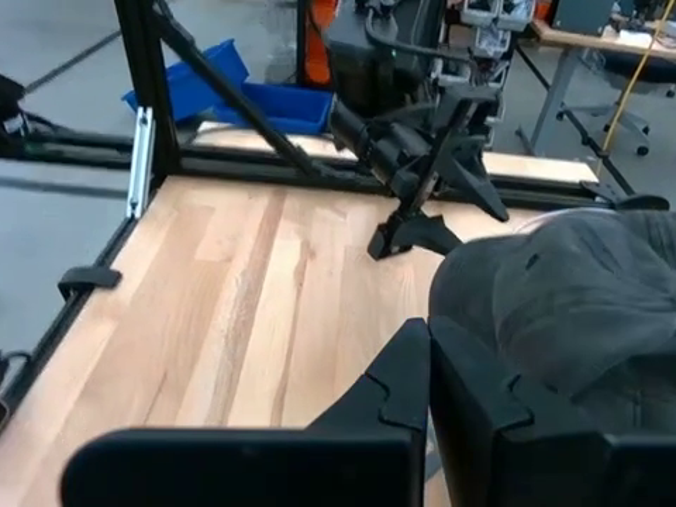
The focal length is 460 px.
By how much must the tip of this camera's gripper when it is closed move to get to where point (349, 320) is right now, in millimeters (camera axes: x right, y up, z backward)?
(-5, -57, -413)

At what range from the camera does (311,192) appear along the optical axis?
27.79 inches

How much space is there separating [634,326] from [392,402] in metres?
0.14

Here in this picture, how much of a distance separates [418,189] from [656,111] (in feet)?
13.22

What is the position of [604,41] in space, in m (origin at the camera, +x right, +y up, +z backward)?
(1.222, 0.972, -1.958)

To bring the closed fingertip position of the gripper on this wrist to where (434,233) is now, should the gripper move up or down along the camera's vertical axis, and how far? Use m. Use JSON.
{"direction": "up", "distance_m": 0.037}

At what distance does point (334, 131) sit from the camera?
1.470ft

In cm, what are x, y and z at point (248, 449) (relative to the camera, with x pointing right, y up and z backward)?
(-0.7, -1.5, -3.5)

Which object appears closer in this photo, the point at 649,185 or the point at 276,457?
the point at 276,457

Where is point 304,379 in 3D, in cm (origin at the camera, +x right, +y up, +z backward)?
(-3.2, -12.6, -45.9)

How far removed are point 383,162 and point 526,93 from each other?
3.47 metres

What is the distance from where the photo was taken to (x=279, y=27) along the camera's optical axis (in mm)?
2626

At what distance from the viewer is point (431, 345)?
8.5 cm

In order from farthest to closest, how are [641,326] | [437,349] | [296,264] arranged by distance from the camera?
[296,264] > [641,326] > [437,349]

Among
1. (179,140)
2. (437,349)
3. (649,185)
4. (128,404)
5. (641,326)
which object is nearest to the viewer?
(437,349)

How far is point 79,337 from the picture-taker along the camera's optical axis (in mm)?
486

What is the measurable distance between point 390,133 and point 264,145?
0.43 metres

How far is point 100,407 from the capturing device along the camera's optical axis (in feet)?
1.41

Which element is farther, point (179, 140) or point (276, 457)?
point (179, 140)

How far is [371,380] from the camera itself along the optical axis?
71 millimetres

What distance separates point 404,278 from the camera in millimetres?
576

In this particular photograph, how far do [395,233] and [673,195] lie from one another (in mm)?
2830

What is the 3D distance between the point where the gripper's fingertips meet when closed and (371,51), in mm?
314

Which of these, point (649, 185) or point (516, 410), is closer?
point (516, 410)

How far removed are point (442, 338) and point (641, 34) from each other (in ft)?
8.74

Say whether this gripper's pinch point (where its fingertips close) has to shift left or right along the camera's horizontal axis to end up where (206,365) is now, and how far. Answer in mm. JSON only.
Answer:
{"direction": "left", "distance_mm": 151}

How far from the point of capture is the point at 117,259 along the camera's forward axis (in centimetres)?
57.2
